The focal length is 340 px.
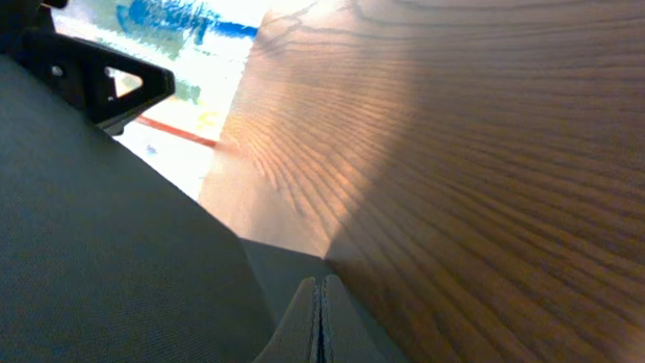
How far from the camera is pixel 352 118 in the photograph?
0.328 meters

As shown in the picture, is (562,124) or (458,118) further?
(458,118)

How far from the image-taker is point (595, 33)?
15.9cm

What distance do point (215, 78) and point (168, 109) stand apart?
0.148 meters

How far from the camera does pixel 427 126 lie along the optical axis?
0.237 meters

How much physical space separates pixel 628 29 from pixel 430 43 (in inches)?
5.05

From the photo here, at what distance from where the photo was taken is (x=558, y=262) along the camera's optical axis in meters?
0.146

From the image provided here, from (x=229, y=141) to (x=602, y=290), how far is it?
28.56 inches

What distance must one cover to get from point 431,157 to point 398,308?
99 millimetres

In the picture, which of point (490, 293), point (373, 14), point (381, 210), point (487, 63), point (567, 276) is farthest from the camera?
point (373, 14)

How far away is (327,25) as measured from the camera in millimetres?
452

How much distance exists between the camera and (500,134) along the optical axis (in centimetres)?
18.7

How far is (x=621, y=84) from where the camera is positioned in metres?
0.144

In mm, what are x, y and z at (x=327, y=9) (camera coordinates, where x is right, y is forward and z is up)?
(7, 469, 240)

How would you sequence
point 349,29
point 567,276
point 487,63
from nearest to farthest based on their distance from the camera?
point 567,276, point 487,63, point 349,29

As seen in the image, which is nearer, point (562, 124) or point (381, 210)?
point (562, 124)

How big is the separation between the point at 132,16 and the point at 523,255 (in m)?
0.938

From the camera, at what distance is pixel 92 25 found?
0.777m

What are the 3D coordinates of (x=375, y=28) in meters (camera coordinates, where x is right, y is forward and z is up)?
(0.053, 0.338, 0.154)

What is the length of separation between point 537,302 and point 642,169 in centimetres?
6.7

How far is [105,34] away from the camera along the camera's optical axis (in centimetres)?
78.5

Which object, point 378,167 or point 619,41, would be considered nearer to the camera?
point 619,41

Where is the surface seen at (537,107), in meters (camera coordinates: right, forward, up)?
(0.110, 0.173, 0.038)
